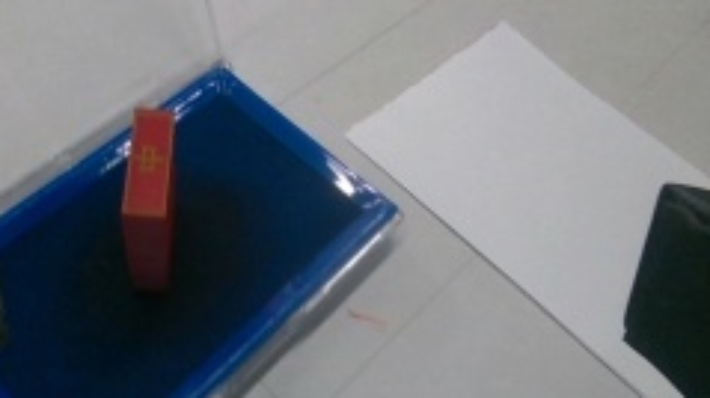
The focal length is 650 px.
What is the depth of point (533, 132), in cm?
25.6
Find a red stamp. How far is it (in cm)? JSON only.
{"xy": [147, 197], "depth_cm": 15.2}
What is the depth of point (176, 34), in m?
0.24
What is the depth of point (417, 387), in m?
0.20
